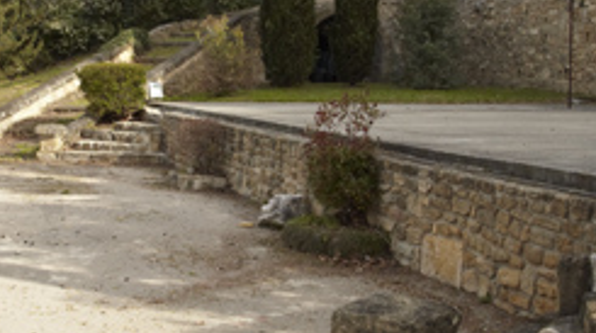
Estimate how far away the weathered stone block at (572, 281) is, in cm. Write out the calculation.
Edge pixels: (573, 256), (575, 314)
Actual size ~ 34.6 cm
Size in pixels = sqrt((575 - 573)**2 + (314 - 256)**2) = 58 px
Focal length ~ 840 px
Distance = focal length * actual size / size in pixels = 840 * 34.6 / 58 = 501.1 cm
